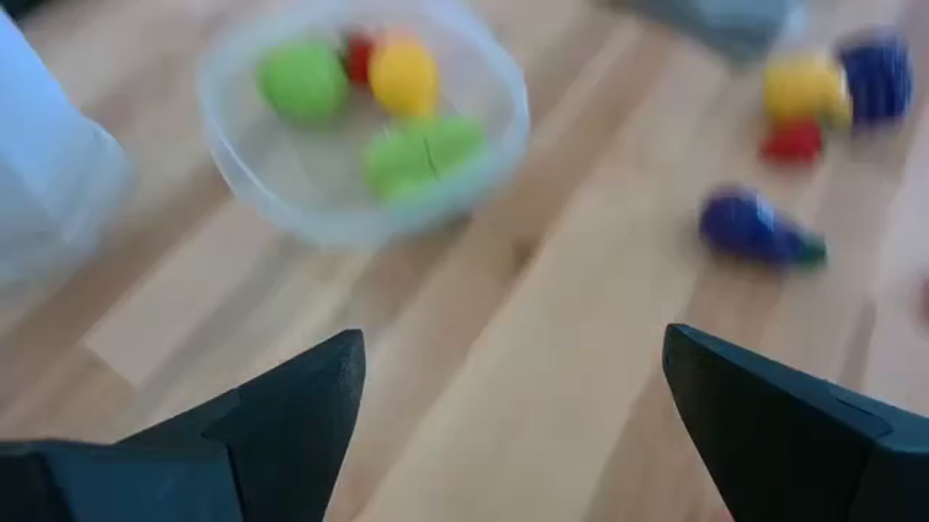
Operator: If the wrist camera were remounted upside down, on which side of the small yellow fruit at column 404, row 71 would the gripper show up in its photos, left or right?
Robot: left
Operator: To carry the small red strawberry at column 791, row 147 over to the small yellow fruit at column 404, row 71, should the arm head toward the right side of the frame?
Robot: no
